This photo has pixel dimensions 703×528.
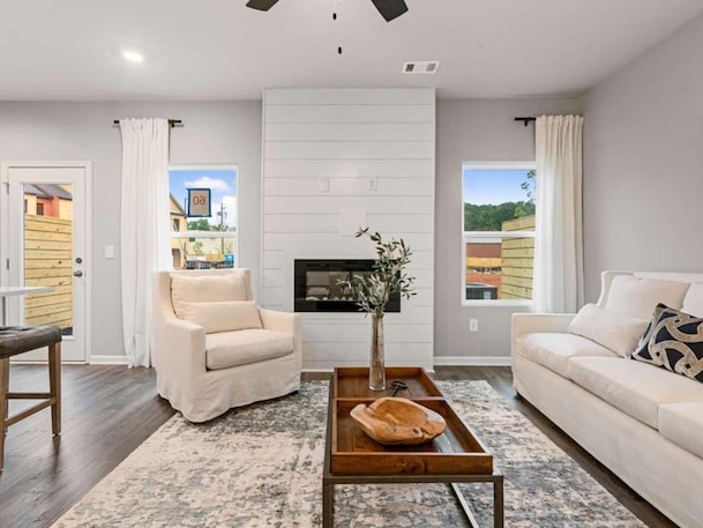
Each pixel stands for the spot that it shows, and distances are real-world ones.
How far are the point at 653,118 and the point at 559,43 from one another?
0.90m

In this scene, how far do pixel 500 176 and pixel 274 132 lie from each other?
2.34 metres

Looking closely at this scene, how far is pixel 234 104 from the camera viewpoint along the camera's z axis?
422cm

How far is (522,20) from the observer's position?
2.78 metres

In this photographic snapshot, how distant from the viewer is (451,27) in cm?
286

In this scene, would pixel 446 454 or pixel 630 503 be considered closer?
pixel 446 454

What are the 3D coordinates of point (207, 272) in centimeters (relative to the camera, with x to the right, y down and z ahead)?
(-123, 7, 355)

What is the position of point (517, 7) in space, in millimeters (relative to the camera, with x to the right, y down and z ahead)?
(1046, -1615, 2633)

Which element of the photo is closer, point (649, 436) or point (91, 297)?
point (649, 436)

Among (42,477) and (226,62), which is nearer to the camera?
(42,477)

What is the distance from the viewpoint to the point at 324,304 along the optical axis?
4.00 m

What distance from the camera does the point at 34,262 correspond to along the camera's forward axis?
13.7ft

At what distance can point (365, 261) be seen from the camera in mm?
3984

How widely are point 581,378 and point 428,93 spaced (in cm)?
280

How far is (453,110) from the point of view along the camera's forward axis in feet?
13.8

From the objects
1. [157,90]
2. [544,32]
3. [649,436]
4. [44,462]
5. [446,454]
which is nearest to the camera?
[446,454]

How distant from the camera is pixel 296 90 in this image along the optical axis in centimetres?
393

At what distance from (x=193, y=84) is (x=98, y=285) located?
7.21ft

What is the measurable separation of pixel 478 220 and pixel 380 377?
2.66 m

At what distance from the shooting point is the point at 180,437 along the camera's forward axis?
8.03ft

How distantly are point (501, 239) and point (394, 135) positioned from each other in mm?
1553

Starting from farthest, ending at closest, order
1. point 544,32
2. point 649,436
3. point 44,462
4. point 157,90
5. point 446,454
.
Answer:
1. point 157,90
2. point 544,32
3. point 44,462
4. point 649,436
5. point 446,454

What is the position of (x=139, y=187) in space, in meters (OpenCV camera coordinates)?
(-2.11, -0.76, 4.11)
